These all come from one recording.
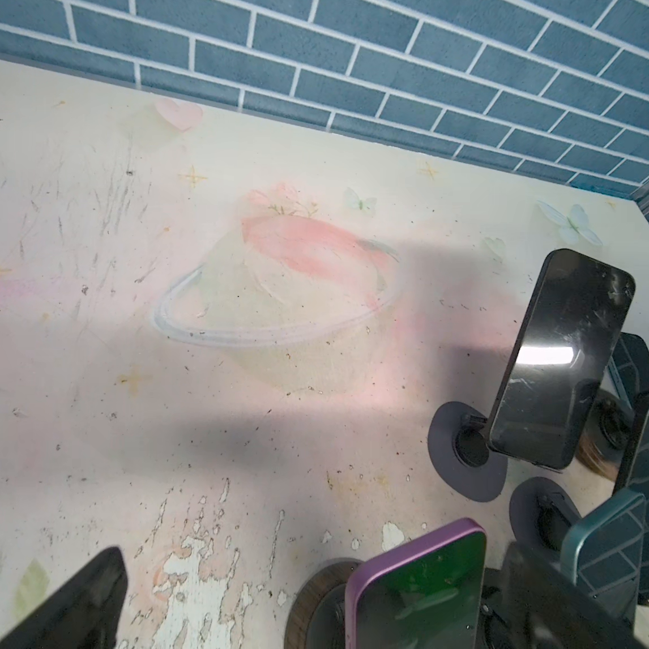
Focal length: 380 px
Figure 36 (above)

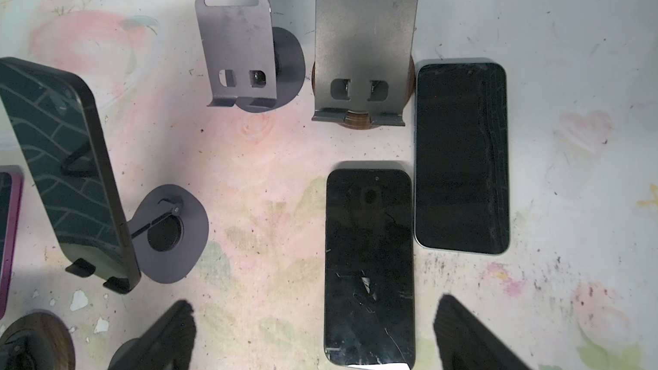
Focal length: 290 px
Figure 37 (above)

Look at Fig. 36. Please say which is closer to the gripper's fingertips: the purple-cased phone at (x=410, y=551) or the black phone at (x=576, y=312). the purple-cased phone
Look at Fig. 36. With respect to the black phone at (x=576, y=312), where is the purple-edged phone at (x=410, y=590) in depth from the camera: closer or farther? closer
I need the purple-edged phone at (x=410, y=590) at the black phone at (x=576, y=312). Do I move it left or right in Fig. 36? right
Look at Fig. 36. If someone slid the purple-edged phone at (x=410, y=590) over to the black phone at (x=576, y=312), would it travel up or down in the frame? up
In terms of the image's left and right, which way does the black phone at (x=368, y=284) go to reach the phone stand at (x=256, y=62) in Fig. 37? left
